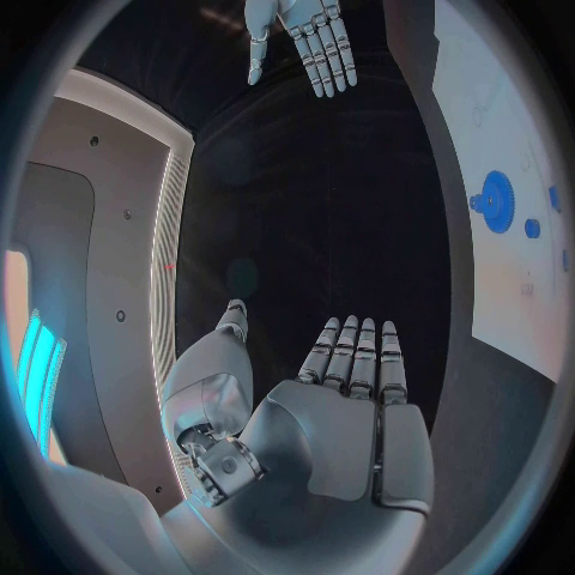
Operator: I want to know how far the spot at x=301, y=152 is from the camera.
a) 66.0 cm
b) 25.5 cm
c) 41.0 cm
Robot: a
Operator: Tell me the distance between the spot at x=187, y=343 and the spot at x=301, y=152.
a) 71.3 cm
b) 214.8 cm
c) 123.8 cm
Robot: c
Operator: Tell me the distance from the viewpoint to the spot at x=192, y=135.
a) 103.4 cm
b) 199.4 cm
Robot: a
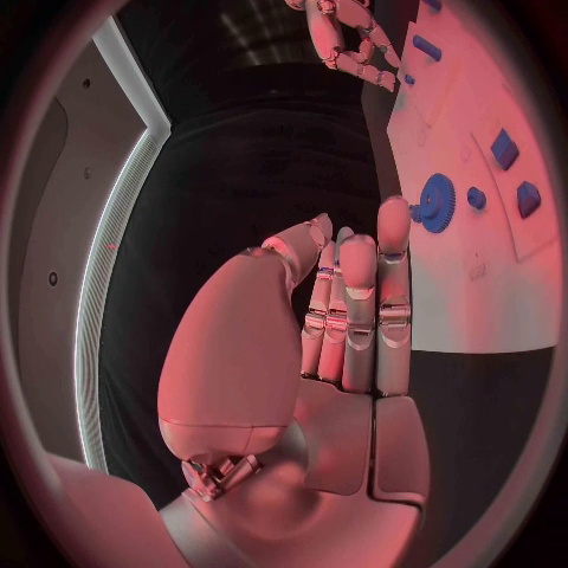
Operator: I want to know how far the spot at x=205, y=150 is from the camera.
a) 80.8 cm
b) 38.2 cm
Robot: a
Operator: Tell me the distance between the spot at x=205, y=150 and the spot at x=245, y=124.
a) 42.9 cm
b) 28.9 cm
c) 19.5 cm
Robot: b
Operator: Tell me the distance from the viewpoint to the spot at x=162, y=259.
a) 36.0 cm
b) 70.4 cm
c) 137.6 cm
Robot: b
